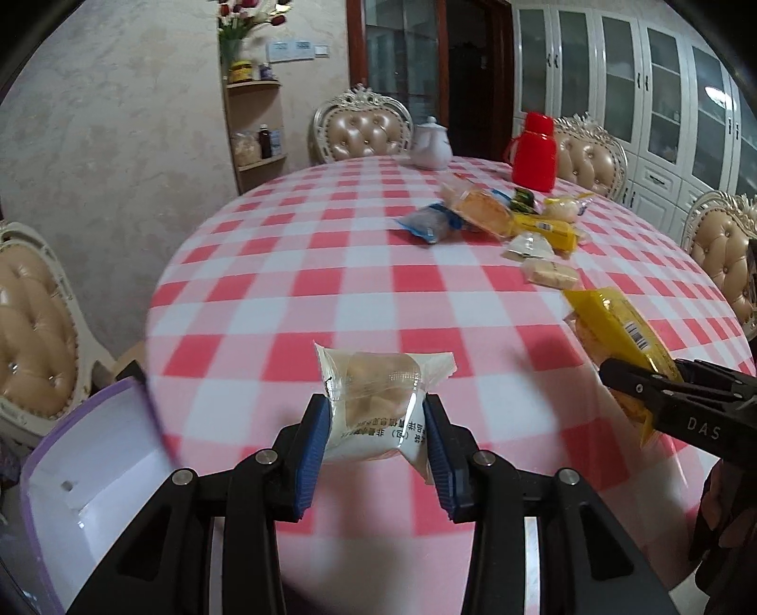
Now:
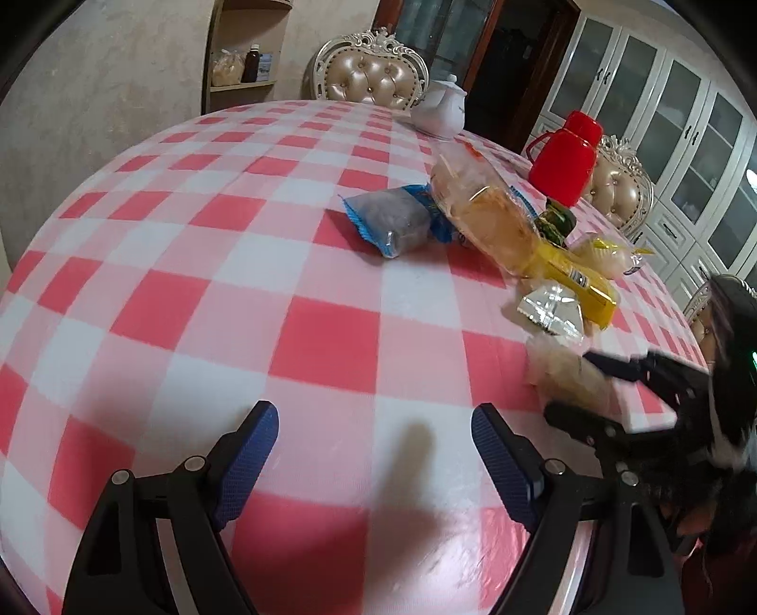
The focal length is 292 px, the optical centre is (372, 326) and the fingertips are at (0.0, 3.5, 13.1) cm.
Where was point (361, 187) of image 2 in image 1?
[401, 214]
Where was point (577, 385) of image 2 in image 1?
[554, 274]
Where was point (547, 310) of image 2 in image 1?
[526, 246]
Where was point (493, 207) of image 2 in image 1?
[477, 201]
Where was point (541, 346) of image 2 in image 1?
[527, 263]
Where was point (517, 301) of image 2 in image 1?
[511, 250]
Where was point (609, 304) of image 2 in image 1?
[570, 235]
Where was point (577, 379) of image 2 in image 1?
[554, 271]
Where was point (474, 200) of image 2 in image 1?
[465, 200]
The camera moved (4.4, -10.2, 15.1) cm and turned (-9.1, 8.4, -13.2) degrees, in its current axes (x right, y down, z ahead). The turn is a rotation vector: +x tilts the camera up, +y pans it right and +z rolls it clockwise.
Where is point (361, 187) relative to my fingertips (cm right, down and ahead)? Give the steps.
Match in image 1: (401, 214)
Lens distortion: too large to triangulate
Depth ≈ 29.1 cm
Right of the camera ≈ -1.1 cm
Down from the camera ≈ -15.1 cm
From the fingertips = (right, down, depth) - fingertips = (-1.1, -15.1, 29.1) - (0.0, 3.5, 13.1) = (-1.1, -18.6, 16.0) cm
Between the fingers? no
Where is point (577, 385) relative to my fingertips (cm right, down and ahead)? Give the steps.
Match in image 1: (554, 274)
Lens distortion: too large to triangulate
Depth ≈ 15.9 cm
Right of the camera ≈ 14.0 cm
Down from the camera ≈ 4.0 cm
From the fingertips = (right, down, depth) - fingertips = (14.0, 4.0, 15.9) - (0.0, 3.5, 13.1) = (14.0, 0.5, 2.8) cm
Between the fingers? no
